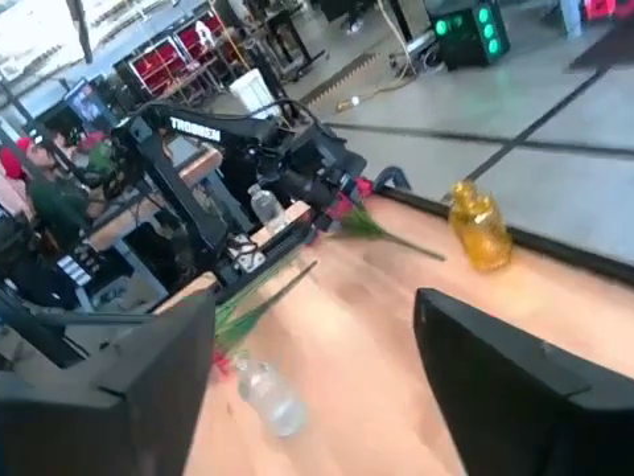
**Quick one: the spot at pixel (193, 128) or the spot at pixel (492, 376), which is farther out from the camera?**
spot at pixel (193, 128)

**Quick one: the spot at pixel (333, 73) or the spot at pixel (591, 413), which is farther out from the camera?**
spot at pixel (333, 73)

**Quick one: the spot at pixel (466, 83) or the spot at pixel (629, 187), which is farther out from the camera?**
spot at pixel (466, 83)

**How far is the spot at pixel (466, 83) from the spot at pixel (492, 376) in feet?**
12.3

